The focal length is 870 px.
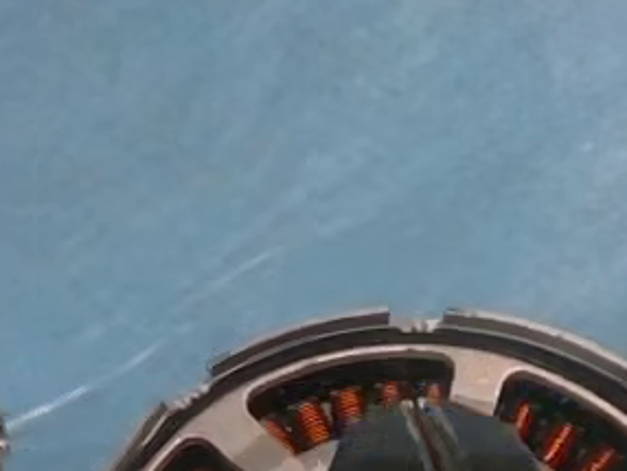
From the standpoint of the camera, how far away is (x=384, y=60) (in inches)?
9.30

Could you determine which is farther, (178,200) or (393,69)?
(393,69)

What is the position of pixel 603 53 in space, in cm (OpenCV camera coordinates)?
(7.5, -4.7, 23.1)

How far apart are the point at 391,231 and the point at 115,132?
79 mm

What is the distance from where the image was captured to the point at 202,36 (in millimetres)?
252

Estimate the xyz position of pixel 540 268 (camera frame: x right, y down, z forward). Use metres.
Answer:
(0.046, 0.007, 0.176)

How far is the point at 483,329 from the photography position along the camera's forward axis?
12.4cm

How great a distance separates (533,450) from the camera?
112 mm

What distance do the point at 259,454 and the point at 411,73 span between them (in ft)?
0.46

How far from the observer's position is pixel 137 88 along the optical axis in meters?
0.24

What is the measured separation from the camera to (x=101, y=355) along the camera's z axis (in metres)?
0.17

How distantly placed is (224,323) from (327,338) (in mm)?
50

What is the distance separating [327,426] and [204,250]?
0.261ft

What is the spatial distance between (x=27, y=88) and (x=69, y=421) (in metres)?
0.12

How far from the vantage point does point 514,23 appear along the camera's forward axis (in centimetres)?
24.5

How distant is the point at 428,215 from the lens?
0.19 meters

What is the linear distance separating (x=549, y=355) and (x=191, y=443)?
0.05 metres

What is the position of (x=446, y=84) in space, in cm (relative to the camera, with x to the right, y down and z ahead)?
(3.4, -3.8, 22.7)

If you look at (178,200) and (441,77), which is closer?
(178,200)

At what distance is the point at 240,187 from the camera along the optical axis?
0.20 m
